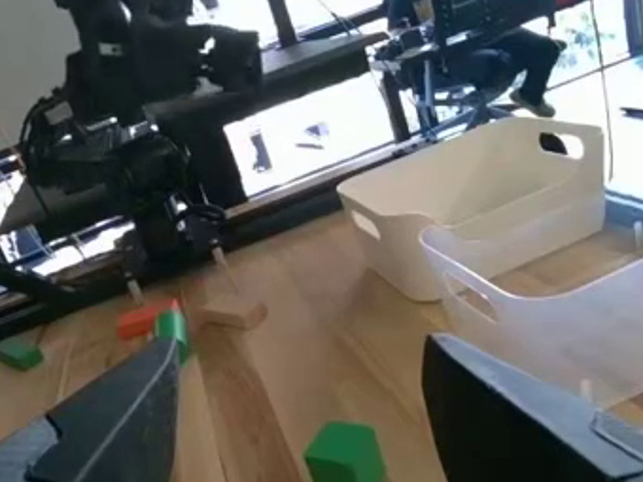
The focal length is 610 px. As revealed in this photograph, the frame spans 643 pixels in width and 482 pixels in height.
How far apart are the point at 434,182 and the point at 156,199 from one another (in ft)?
1.020

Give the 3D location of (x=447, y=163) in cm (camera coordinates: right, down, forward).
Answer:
(12.0, -7.5, 62.0)

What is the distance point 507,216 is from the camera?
0.493 meters

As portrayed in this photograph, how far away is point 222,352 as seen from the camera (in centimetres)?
52.0

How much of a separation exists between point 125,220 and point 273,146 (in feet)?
7.833

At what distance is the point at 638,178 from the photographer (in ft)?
1.792

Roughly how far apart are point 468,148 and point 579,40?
296.5 centimetres

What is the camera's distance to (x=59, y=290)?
699 mm

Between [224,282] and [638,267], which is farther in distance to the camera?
[224,282]

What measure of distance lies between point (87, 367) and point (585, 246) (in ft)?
1.475

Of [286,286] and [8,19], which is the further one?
[8,19]

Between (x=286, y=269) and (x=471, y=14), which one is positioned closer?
(x=286, y=269)

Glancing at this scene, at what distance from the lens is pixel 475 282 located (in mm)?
348

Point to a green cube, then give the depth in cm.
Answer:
(347, 464), 31.6 cm

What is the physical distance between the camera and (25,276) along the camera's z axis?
0.682 meters

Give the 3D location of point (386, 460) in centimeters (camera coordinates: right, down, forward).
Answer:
(3.6, 12.5, 35.2)

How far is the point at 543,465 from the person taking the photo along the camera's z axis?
7.4cm

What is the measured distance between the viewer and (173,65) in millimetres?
527
